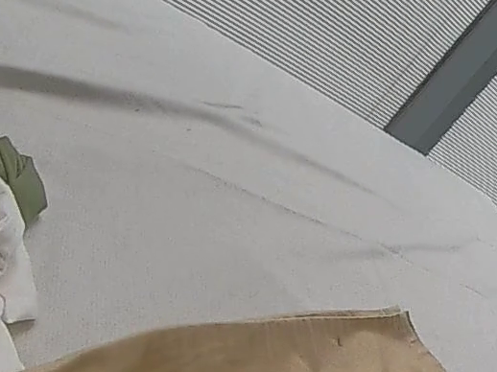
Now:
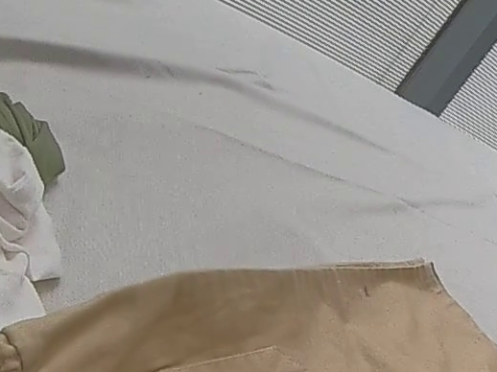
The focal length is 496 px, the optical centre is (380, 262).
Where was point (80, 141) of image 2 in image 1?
[64, 176]
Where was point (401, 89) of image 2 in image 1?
[390, 127]
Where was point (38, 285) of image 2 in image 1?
[13, 328]
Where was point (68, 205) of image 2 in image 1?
[47, 243]
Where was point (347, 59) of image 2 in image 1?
[339, 95]
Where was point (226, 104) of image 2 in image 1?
[214, 140]
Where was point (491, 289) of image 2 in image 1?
[466, 336]
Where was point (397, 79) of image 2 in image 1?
[387, 115]
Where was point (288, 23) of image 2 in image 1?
[283, 54]
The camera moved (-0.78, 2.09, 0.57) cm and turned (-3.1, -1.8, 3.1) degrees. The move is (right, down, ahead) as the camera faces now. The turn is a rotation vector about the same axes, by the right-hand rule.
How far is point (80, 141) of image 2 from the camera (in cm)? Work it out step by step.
Same point in image 1: (64, 176)
Lens distortion: too large to triangulate
Depth by eye ≈ 34.4 cm
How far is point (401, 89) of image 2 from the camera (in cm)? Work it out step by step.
Same point in image 1: (390, 127)
Lens distortion: too large to triangulate
Depth by eye ≈ 144.0 cm
